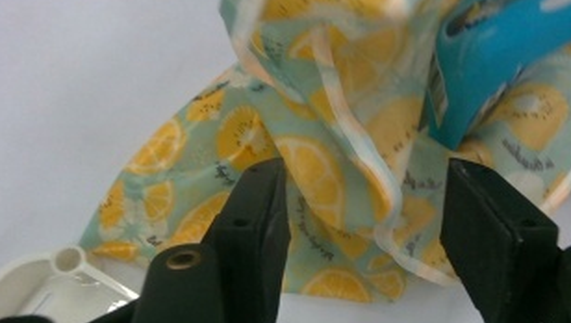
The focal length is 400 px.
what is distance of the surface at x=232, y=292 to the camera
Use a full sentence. The z-distance from the camera to the surface at x=232, y=292 is 7.6 cm.
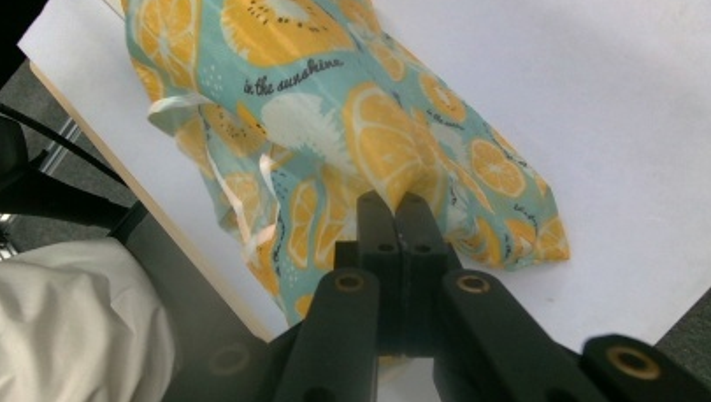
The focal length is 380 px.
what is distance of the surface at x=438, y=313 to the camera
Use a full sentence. The z-distance from the camera to the surface at x=438, y=313 is 7.8 cm.
